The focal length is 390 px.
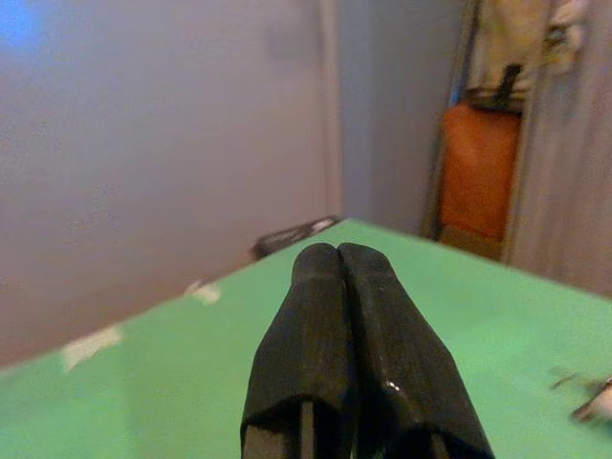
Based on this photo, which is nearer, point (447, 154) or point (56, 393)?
point (56, 393)

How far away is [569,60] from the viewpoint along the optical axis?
0.65 m

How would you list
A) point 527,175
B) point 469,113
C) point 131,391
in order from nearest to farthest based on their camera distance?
point 131,391, point 527,175, point 469,113

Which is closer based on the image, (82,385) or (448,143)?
(82,385)

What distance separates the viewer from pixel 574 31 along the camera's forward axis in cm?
63.3

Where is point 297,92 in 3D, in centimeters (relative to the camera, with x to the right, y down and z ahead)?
(-2.4, -29.0, 81.2)

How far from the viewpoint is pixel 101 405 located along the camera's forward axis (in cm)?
29.2

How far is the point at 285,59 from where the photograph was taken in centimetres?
77.8

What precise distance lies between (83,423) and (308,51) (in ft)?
2.44

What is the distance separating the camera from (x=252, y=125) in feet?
2.57

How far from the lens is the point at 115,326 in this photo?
1.257 ft

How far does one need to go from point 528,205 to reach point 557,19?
0.34 metres

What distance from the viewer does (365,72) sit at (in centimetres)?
87.7

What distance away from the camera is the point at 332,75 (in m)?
0.83

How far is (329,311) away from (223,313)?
13.47 inches

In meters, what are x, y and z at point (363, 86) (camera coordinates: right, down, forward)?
(0.125, -0.330, 0.886)

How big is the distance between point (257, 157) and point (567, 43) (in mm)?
583

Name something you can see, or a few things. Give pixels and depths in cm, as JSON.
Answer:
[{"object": "keys", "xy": [589, 402], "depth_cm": 24.5}]
